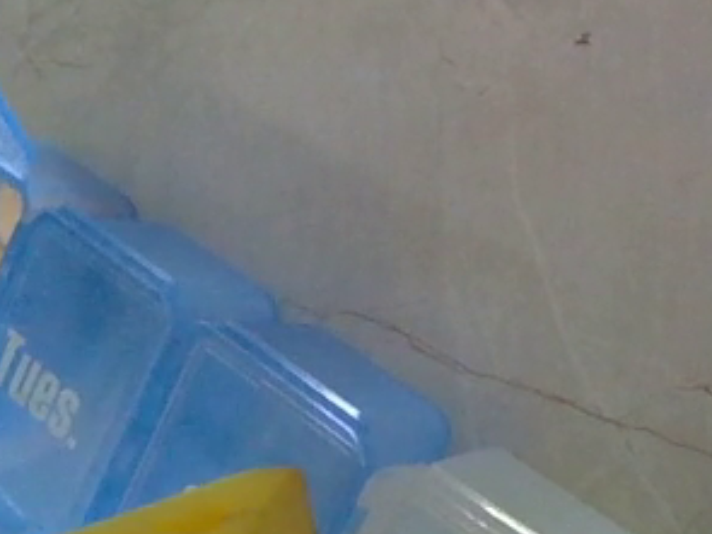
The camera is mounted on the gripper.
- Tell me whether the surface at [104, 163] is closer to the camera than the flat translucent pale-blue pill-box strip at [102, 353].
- No.
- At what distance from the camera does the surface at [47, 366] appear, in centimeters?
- 11.9 cm.
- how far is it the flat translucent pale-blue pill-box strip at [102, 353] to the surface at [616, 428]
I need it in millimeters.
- 59 mm.
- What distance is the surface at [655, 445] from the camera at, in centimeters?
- 10.3 cm.
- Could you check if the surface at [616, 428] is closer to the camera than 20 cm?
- Yes.
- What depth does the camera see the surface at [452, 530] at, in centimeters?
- 9.0 cm.
